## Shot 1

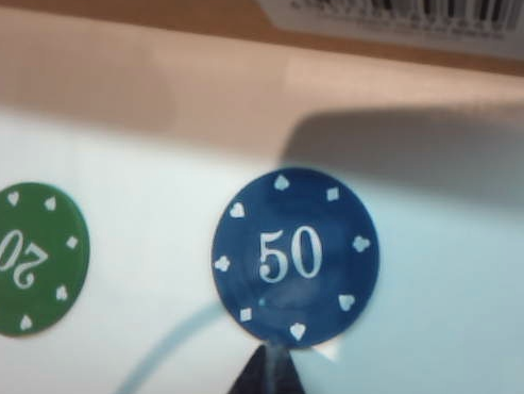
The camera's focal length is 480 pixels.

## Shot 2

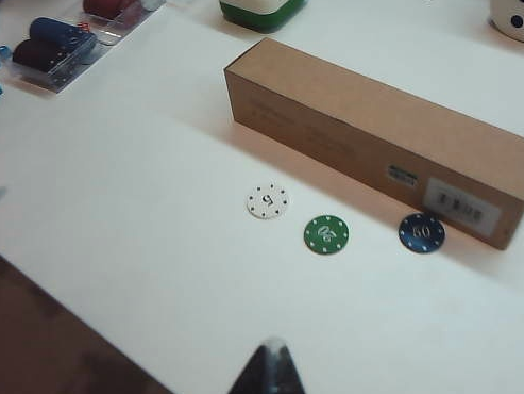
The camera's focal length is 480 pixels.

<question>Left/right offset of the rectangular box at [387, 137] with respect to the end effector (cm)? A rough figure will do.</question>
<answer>right 6 cm</answer>
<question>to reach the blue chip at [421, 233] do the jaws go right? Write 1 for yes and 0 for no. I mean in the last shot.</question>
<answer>1</answer>
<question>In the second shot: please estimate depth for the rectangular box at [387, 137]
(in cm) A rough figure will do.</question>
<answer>about 40 cm</answer>
